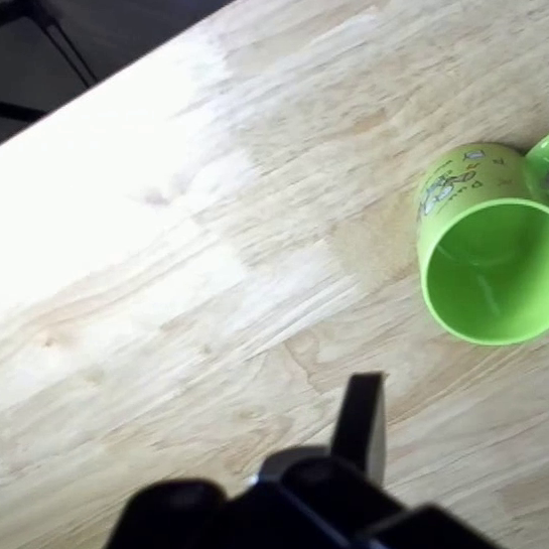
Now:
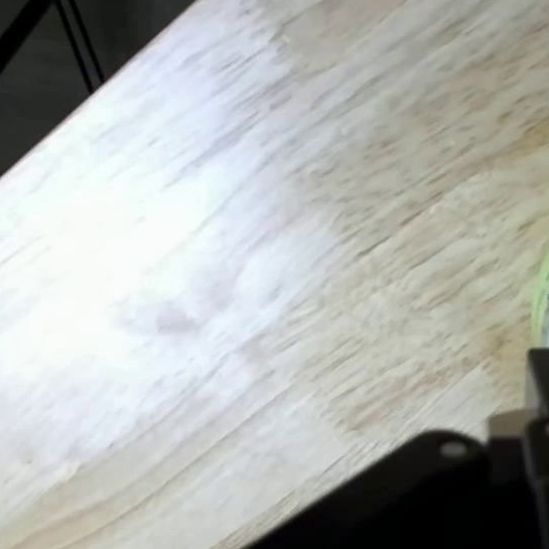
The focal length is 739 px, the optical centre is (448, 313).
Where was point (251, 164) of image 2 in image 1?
[207, 120]
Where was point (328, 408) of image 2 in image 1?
[238, 253]
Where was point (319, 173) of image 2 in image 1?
[243, 130]
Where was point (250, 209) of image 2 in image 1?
[203, 143]
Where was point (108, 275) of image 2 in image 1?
[118, 169]
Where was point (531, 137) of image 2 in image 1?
[358, 126]
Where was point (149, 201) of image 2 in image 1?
[146, 132]
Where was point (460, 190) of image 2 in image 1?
[319, 148]
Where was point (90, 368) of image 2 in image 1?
[101, 218]
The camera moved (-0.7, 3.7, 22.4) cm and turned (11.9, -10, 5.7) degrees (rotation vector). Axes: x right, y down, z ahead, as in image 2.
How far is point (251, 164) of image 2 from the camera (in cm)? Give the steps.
Match in image 1: (207, 120)
Lens distortion: small
Without the rotation = (207, 120) rotated by (-11.9, 10, -5.7) degrees = (339, 299)
Shift in y = 299 - 164 = 135 px
Pixels from centre = 299 - 313 = -14 px
Depth = (focal length · move down - pixels from centre · move ahead) / shift = (739 · 3.7 - (-14) · 22.4) / 135 = (2734.3 - (-313.6)) / 135 = 3047.9 / 135 = 22.6 cm
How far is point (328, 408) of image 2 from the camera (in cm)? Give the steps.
Match in image 1: (238, 253)
Lens distortion: small
Without the rotation = (238, 253) rotated by (-11.9, 10, -5.7) degrees = (374, 421)
Shift in x = 374 - 328 = 46 px
Pixels from centre = 374 - 448 = -74 px
Depth = (focal length · move right - pixels from centre · move ahead) / shift = (739 · (-0.7) - (-74) · 22.4) / 46 = (-517.3 - (-1657.6)) / 46 = 1140.3 / 46 = 24.8 cm
